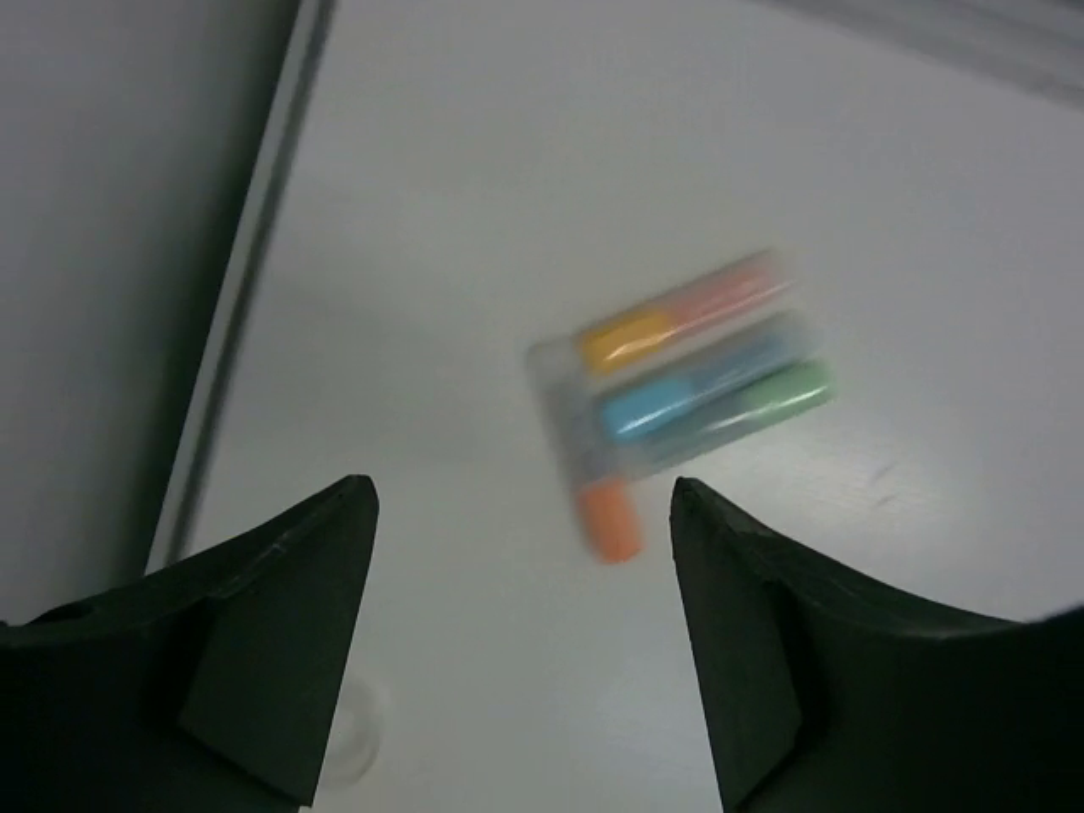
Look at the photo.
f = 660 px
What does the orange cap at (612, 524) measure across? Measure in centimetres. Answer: Maybe 2.7 centimetres.
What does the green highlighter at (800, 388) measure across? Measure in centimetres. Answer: Maybe 2.2 centimetres.
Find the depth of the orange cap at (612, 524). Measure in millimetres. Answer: I'd say 348 millimetres.
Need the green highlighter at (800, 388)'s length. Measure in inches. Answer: It's about 4.7 inches long.
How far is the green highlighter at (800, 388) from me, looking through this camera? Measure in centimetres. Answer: Approximately 35.4 centimetres.
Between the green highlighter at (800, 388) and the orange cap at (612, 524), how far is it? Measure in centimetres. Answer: About 12.4 centimetres, straight-line.
